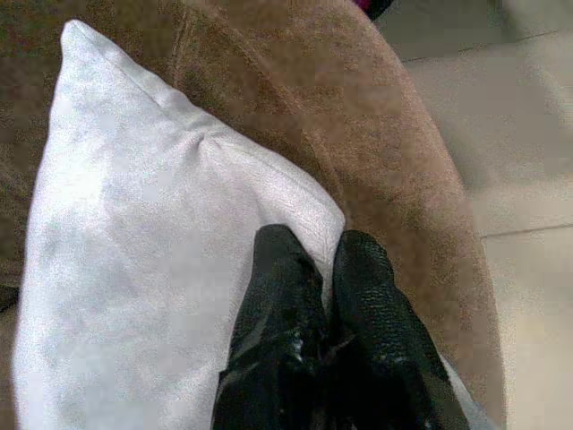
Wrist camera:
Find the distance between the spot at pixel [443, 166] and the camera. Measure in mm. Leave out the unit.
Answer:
201
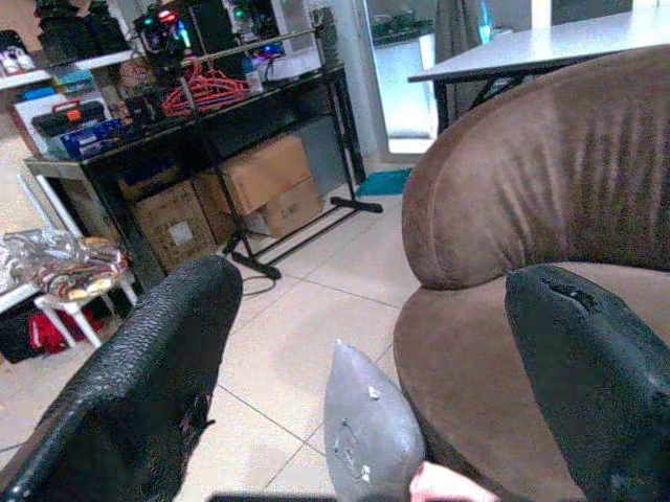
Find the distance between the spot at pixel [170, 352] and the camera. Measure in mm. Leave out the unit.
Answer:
67
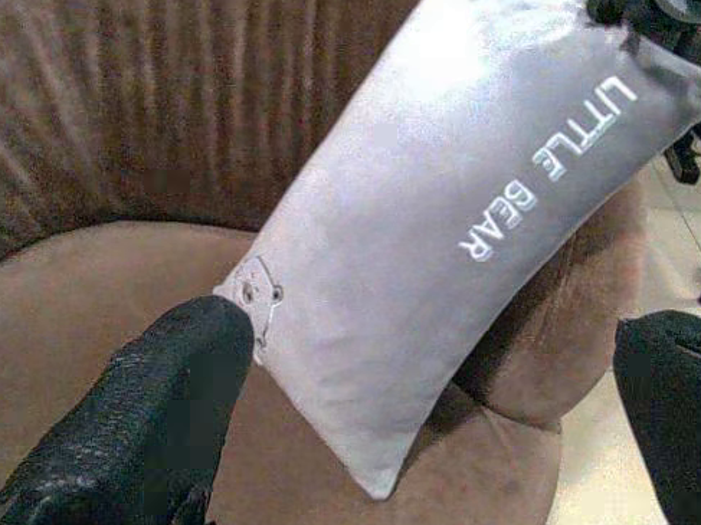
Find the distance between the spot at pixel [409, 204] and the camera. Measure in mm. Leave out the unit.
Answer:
456
